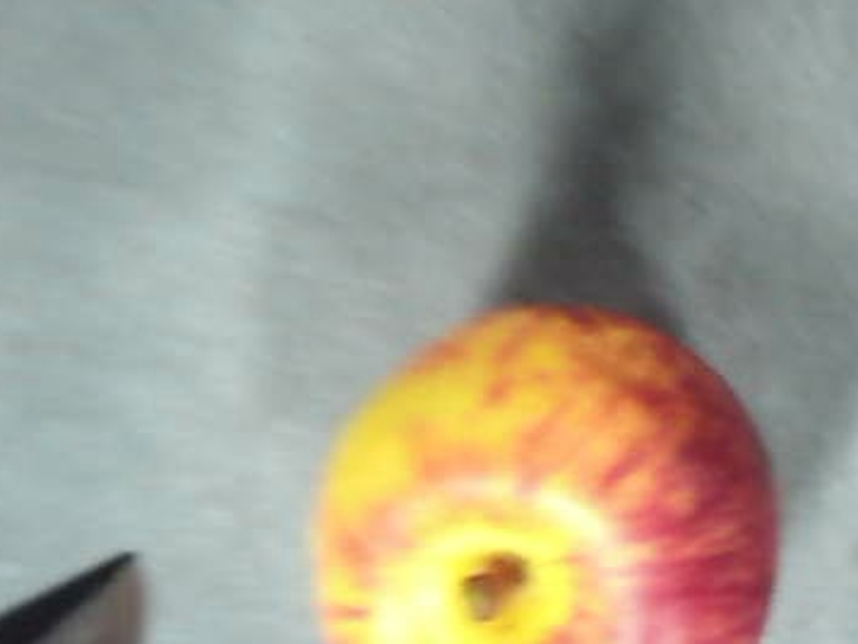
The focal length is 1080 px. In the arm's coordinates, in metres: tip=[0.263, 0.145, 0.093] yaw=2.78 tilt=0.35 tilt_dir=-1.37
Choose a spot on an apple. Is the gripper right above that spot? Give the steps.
Apple: at (546, 520)
Where the gripper would land: (536, 557)
Gap right in the image ≈ 0.001 m
Gap up in the image ≈ 0.006 m
Image right, in the arm's axes = (cos(yaw), sin(yaw)) = (cos(2.78), sin(2.78)) = (-0.935, 0.354)
Image up, in the arm's axes = (-sin(yaw), cos(yaw)) = (-0.354, -0.935)
Move = gap right * image right + gap up * image up = 0.001 * (-0.935, 0.354) + 0.006 * (-0.354, -0.935) = (-0.003, -0.005) m
New position = tip + move = (0.263, 0.145) + (-0.003, -0.005) = (0.260, 0.140) m
Distance to move = sqrt((-0.003)^2 + (-0.005)^2) = 0.006 m
Lined up (within 0.02 m)? 0.006 < 0.02, so yes
